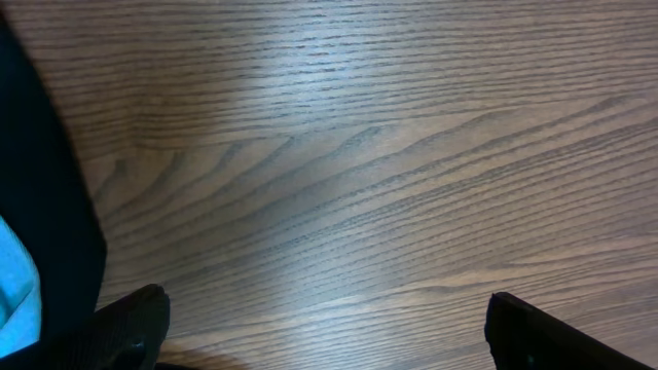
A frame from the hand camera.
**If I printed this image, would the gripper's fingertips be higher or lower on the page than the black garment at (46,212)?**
The gripper's fingertips are lower in the image.

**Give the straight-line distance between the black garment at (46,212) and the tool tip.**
Estimated at 16.9 centimetres.

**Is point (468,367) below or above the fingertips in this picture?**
In the picture, point (468,367) is below the fingertips.

